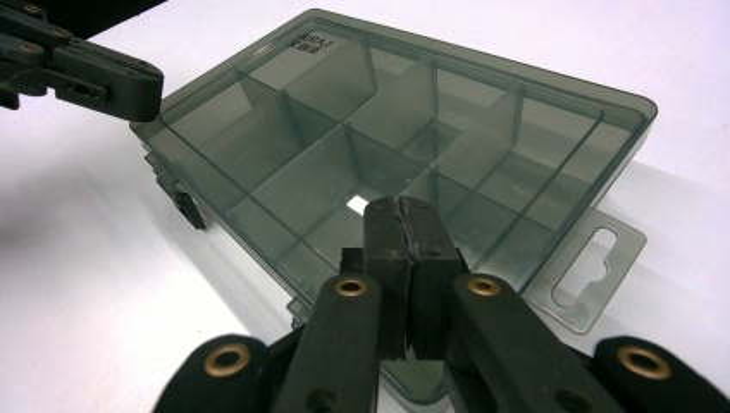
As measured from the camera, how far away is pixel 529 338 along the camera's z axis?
58 millimetres

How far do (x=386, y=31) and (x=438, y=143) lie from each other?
6.9 centimetres

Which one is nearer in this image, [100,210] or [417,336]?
[417,336]

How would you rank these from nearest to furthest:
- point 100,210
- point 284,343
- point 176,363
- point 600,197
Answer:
point 284,343
point 600,197
point 176,363
point 100,210

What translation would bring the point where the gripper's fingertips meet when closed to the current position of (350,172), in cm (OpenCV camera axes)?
(-1.5, -2.5, 7.1)

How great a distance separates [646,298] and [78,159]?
339 millimetres

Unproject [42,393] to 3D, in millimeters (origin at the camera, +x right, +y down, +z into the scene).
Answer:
(-136, 79, 158)

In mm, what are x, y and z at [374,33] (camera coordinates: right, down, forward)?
(6, -98, 210)

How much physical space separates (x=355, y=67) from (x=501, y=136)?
0.10 meters

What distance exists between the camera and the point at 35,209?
23.7cm

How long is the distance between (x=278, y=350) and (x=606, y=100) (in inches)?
5.79

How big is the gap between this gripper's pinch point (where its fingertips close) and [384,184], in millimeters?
79

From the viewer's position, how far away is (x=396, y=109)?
187mm

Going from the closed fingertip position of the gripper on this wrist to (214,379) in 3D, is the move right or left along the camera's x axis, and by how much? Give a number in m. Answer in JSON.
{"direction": "left", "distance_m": 0.030}

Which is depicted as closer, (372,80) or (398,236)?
(398,236)

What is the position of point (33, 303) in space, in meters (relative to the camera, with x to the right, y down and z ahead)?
(-0.168, 0.049, 0.189)

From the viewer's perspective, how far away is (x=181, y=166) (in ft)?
0.54

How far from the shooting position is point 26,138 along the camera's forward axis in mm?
295

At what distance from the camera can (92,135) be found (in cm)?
28.1

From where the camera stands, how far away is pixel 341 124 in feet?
0.54

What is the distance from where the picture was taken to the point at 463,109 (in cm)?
19.9

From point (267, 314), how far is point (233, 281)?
27mm

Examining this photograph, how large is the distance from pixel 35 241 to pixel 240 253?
0.447 ft

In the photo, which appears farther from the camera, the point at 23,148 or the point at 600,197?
the point at 23,148

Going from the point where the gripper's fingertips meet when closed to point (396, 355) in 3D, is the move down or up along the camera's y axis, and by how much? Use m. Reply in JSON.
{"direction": "down", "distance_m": 0.024}

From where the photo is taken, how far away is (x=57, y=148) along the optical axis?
0.908ft

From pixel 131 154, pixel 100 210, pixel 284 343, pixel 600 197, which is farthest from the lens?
pixel 131 154
